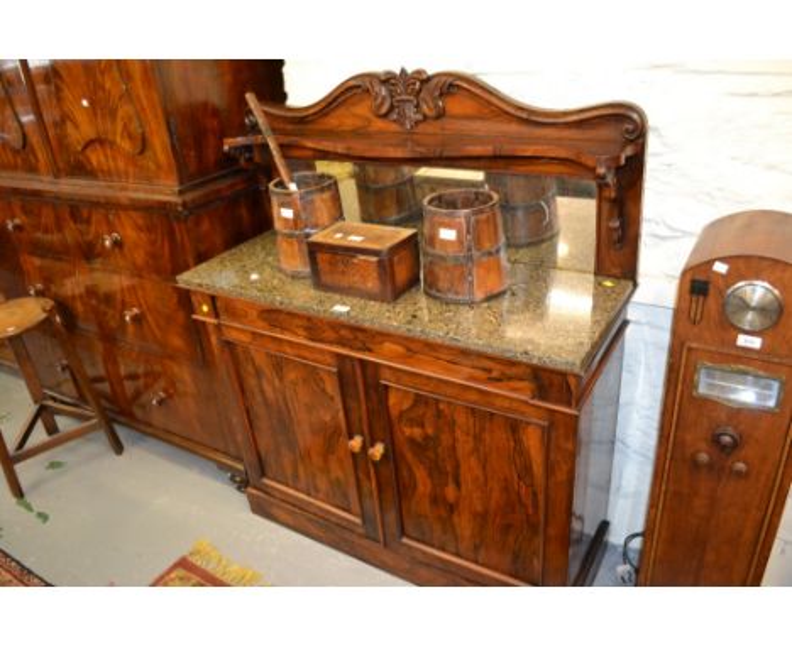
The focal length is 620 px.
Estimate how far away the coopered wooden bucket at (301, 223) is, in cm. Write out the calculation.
Edge pixels: (305, 171), (305, 276)
Real size ≈ 27.8 cm
Size in pixels = 276 − 171 = 105 px
Depth = focal length × real size / size in pixels = 620 × 27.8 / 105 = 164.2 cm
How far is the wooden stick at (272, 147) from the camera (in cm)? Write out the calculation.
Edge pixels: (249, 91), (292, 190)
Real size ≈ 29.1 cm
Size in pixels = √((292 − 249)² + (190 − 91)²) = 108 px
Depth = focal length × real size / size in pixels = 620 × 29.1 / 108 = 167.1 cm
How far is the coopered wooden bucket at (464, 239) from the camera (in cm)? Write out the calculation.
Edge pixels: (466, 187), (466, 304)
Real size ≈ 26.3 cm
Size in pixels = 304 − 187 = 117 px
Depth = focal length × real size / size in pixels = 620 × 26.3 / 117 = 139.4 cm
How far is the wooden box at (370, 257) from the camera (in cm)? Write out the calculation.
Edge pixels: (309, 262), (420, 263)
Real size ≈ 26.9 cm
Size in pixels = √((420 − 309)² + (263 − 262)²) = 111 px
Depth = focal length × real size / size in pixels = 620 × 26.9 / 111 = 150.3 cm
